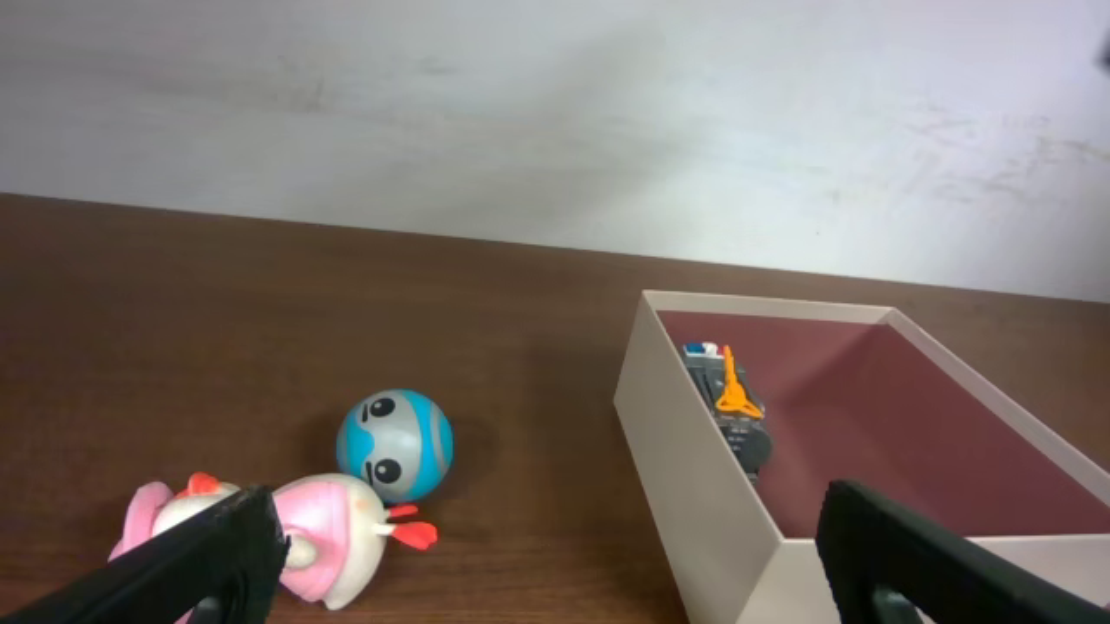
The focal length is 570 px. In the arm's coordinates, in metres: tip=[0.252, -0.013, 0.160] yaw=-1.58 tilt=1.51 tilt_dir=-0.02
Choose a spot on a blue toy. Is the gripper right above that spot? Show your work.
Blue toy: pixel (394, 448)
Spot straight below the gripper: below the picture
Error right in the picture ≈ -0.058 m
Error up in the picture ≈ 0.137 m
Picture right, in the arm's axes = (cos(yaw), sin(yaw)) = (cos(-1.58), sin(-1.58)) = (-0.009, -1.000)
Picture up, in the arm's axes = (-sin(yaw), cos(yaw)) = (1.000, -0.009)
Move = error right × picture right + error up × picture up = -0.058 × (-0.009, -1.000) + 0.137 × (1.000, -0.009) = (0.138, 0.057) m
Goal = tip + move = (0.252, -0.013) + (0.138, 0.057) = (0.390, 0.044) m
Length of the move = √(0.138² + 0.057²) = 0.149 m
Lined up (within 0.02 m)? 0.149 ≥ 0.02, so no
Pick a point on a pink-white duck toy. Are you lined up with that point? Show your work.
Pink-white duck toy: pixel (333, 513)
Spot straight below the gripper: below the picture
Error right in the picture ≈ -0.074 m
Error up in the picture ≈ 0.096 m
Picture right, in the arm's axes = (cos(yaw), sin(yaw)) = (cos(-1.58), sin(-1.58)) = (-0.009, -1.000)
Picture up, in the arm's axes = (-sin(yaw), cos(yaw)) = (1.000, -0.009)
Move = error right × picture right + error up × picture up = -0.074 × (-0.009, -1.000) + 0.096 × (1.000, -0.009) = (0.097, 0.073) m
Goal = tip + move = (0.252, -0.013) + (0.097, 0.073) = (0.349, 0.060) m
Length of the move = √(0.097² + 0.073²) = 0.121 m
Lined up (within 0.02 m)? 0.121 ≥ 0.02, so no
